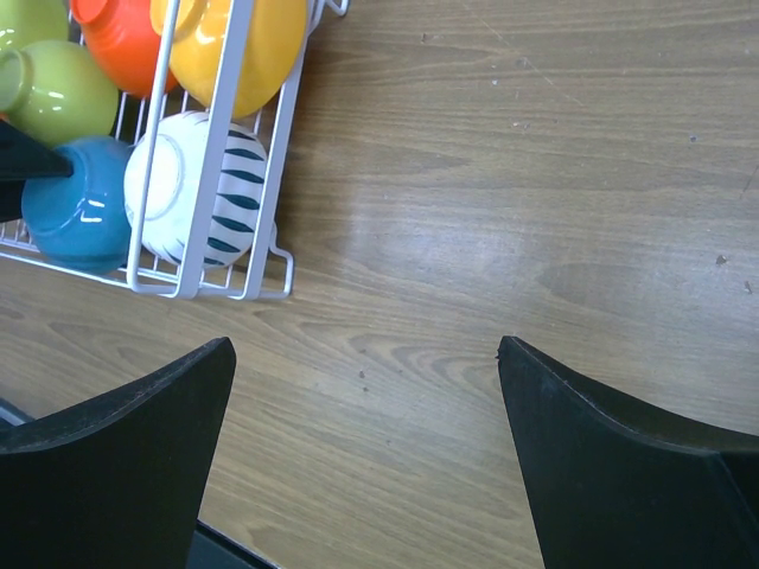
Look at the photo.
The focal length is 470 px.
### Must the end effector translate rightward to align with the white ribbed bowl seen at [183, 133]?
No

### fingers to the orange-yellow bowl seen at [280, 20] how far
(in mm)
About 236mm straight-line.

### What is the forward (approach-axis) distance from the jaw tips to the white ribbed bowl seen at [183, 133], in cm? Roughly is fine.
Around 18cm forward.

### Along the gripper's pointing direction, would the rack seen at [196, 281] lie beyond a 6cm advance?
Yes

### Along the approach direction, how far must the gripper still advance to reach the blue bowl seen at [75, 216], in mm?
About 177mm, forward only.

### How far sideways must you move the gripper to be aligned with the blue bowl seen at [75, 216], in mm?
Probably 217mm left.

